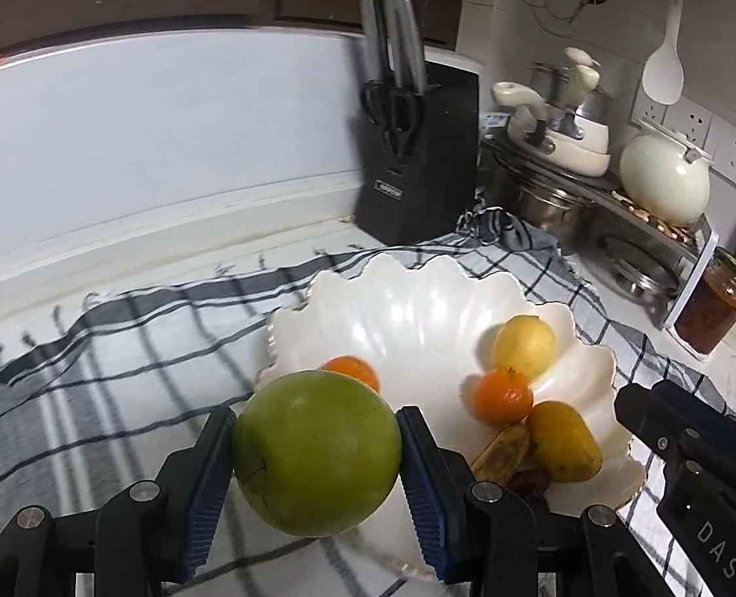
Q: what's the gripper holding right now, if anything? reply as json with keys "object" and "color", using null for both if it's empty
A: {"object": "apple", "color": "green"}
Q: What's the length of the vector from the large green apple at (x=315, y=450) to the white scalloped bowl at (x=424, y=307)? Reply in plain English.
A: Between the large green apple at (x=315, y=450) and the white scalloped bowl at (x=424, y=307), the distance is 11.1 in.
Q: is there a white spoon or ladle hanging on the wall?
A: yes, at the upper right
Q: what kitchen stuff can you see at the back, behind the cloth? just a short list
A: black knife block, scissors, pots and pans, rack, cream round pot, hanging white ladle, jar
